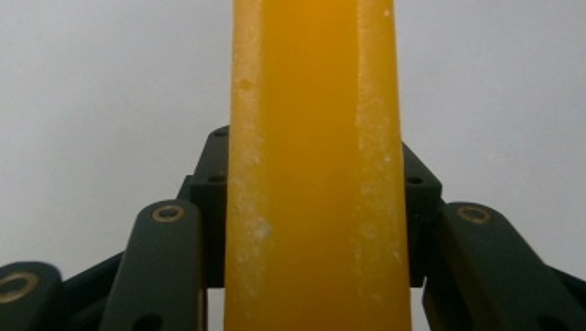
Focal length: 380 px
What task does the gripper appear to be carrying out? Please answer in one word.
Grasping
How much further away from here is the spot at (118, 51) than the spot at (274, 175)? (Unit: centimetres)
11.9
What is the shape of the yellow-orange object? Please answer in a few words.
Long and straight-sided
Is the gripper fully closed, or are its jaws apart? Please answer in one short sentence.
The jaws of the gripper are apart, with an object between them and the camera obscuring the middle.
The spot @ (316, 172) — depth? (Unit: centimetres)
7.3
